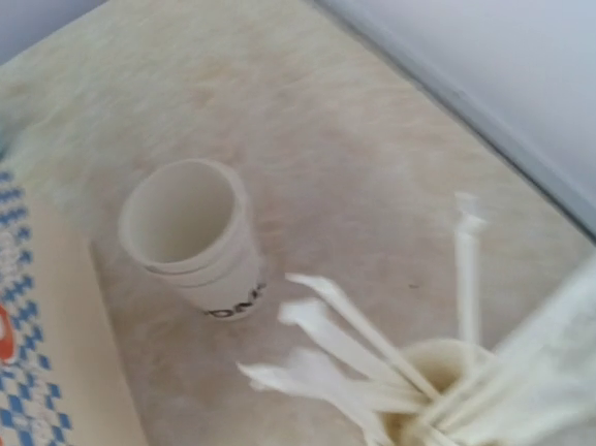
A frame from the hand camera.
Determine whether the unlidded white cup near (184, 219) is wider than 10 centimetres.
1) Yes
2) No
2) No
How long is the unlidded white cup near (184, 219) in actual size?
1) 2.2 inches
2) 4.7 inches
2) 4.7 inches
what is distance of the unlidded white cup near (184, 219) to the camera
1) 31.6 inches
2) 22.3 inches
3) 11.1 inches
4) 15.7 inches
4) 15.7 inches
